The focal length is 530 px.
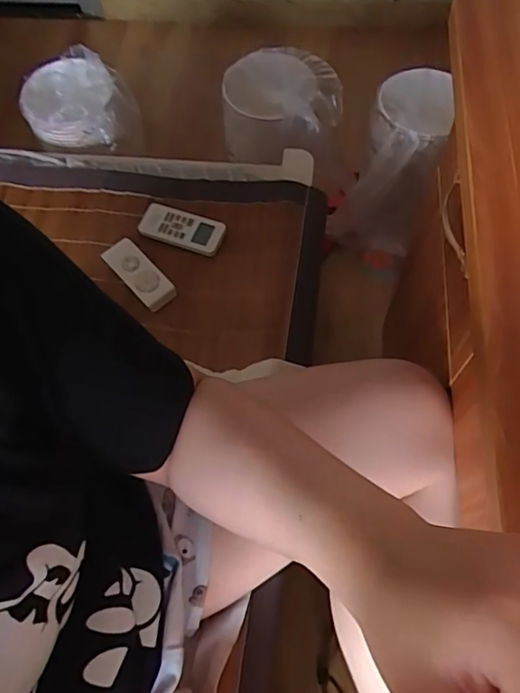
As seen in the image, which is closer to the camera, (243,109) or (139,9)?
(243,109)

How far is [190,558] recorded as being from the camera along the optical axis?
49.3 cm

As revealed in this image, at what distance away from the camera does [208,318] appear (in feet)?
2.44

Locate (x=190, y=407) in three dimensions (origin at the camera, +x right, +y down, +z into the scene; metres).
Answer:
(-0.049, 0.043, 0.372)

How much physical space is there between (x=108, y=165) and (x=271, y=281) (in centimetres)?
35.2

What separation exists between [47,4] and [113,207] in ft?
3.62

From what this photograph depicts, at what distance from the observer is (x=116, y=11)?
142.9cm

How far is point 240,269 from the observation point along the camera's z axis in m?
0.75

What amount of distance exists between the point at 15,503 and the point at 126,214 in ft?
1.98

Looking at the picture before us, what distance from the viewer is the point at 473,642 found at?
0.535ft

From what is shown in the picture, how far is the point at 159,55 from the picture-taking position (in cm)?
146.6

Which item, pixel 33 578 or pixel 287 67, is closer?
pixel 33 578

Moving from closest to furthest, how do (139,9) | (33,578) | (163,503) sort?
(33,578)
(163,503)
(139,9)

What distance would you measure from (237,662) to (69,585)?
1.017 ft

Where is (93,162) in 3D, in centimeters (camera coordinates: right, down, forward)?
(-27.1, -29.9, 85.6)

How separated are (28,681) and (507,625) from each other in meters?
0.28

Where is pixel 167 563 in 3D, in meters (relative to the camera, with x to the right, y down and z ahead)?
(-0.082, 0.192, 0.465)

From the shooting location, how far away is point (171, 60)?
1.46 m

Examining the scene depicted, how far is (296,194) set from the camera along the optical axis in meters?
0.78

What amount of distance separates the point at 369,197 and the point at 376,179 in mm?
32

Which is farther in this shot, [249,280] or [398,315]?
[398,315]

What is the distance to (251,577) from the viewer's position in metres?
0.53

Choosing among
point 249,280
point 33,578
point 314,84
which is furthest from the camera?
point 314,84
